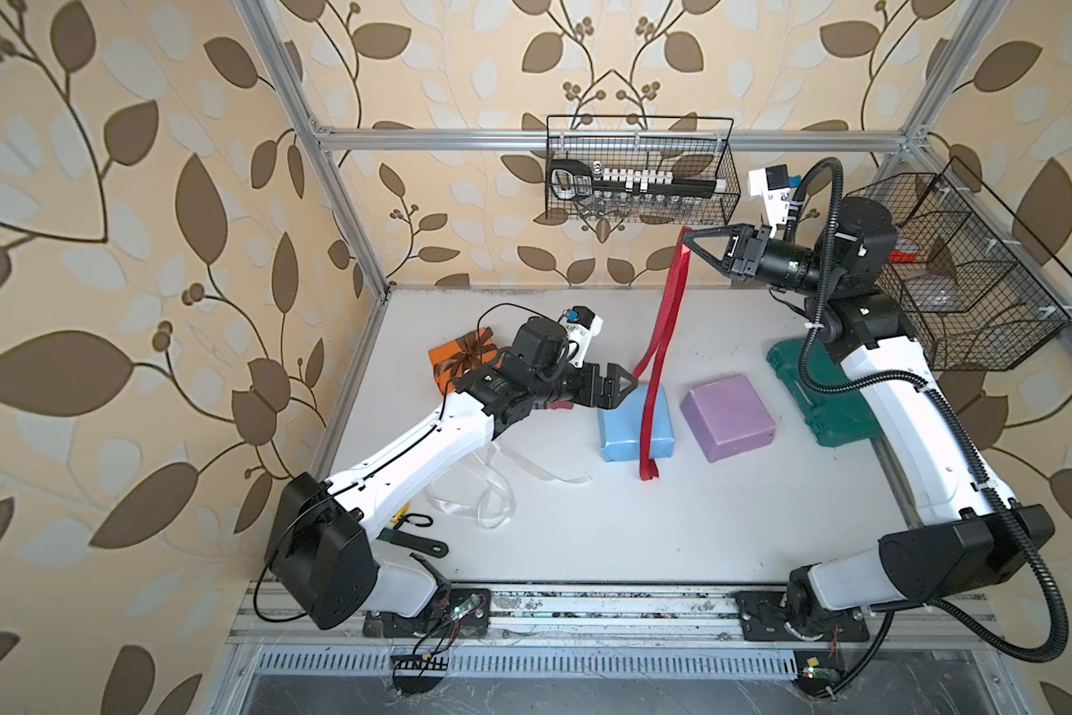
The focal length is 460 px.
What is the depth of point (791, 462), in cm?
93.8
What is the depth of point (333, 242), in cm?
104.9
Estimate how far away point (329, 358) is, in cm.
101.7
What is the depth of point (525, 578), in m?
0.794
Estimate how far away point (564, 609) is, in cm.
76.6
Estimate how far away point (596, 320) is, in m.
0.712
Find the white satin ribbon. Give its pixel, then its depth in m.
(494, 502), 0.870 m
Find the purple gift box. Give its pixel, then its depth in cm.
(727, 416), 90.2 cm
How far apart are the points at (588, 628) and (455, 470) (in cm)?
36.3
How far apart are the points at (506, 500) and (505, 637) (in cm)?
21.7
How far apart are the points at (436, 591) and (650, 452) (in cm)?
40.6
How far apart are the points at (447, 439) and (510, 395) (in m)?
0.090
